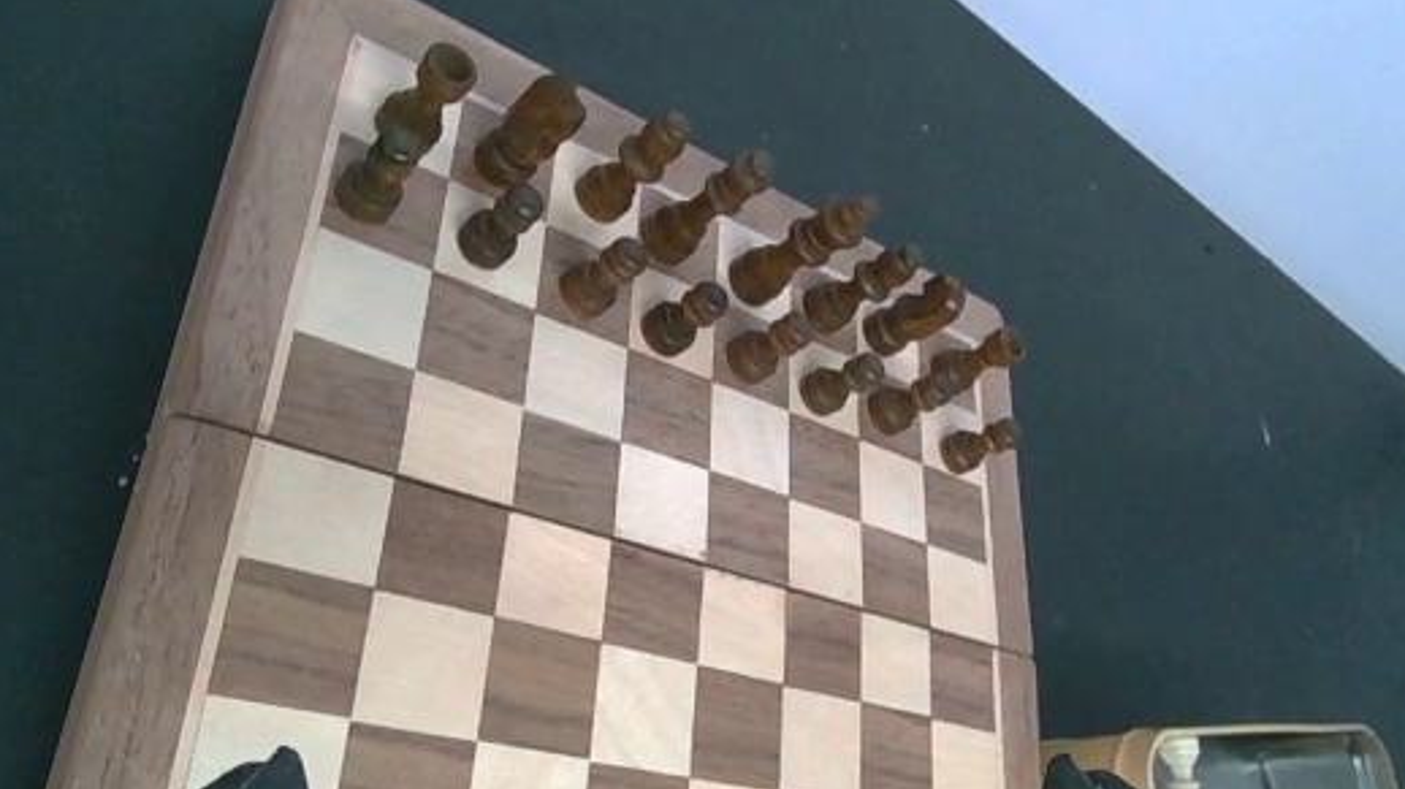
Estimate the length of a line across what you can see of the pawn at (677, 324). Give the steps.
True span ≈ 2.8 cm
Opposite edges: (645, 340), (728, 299)
Span in the image = √((728 - 645)² + (340 - 299)²) = 93 px
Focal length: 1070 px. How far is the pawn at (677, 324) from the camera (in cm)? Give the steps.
Distance = focal length × true span / span in the image = 1070 × 2.8 / 93 = 32.2 cm
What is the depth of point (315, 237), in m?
0.261
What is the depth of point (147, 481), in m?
0.223
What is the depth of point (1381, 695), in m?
0.580
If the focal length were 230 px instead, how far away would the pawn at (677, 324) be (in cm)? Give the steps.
Distance = focal length × true span / span in the image = 230 × 2.8 / 93 = 6.9 cm
